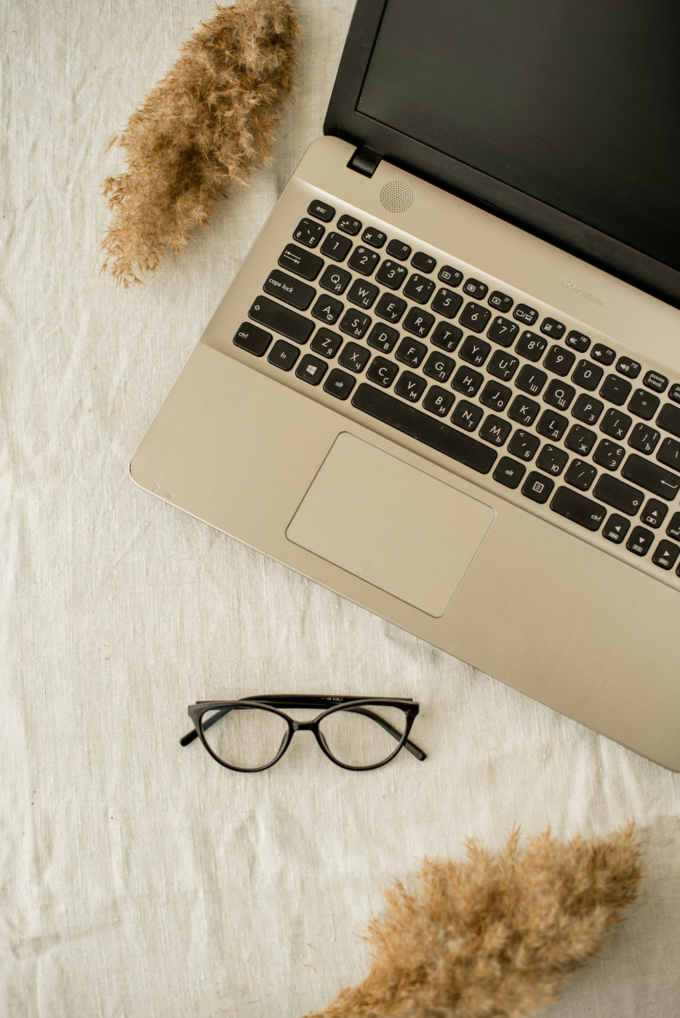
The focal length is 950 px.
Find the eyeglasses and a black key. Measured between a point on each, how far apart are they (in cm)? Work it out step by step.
Eyeglasses: pixel (332, 729), depth ~ 59.2 cm
Black key: pixel (424, 429), depth ~ 54.4 cm
Difference across the image ~ 19.1 cm
Depth difference = 59.2 - 54.4 = 4.8 cm
Distance = sqrt(difference across the image**2 + depth difference**2) = sqrt(19.1**2 + 4.8**2) = 19.7 cm
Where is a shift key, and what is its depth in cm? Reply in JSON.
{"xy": [281, 320], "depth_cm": 54.2}
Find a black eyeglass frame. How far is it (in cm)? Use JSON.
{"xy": [307, 726], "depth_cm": 57.4}
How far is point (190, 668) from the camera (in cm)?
58.7
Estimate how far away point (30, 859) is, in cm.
57.4
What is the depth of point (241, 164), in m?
0.602
